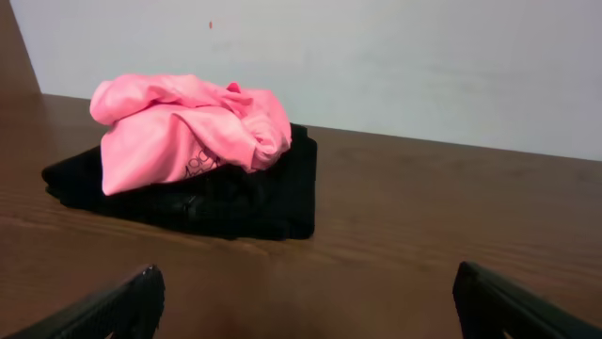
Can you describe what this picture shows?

A crumpled pink cloth lies on top of a black cloth on a brown surface in front of a pale wall, with the dark tips of a gripper showing at the bottom corners.

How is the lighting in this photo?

Fairly dim, but clear enough to see

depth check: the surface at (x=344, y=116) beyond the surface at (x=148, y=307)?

yes

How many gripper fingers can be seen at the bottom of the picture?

Two gripper fingers can be seen.

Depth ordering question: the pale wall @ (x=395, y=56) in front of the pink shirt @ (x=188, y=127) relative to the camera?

no

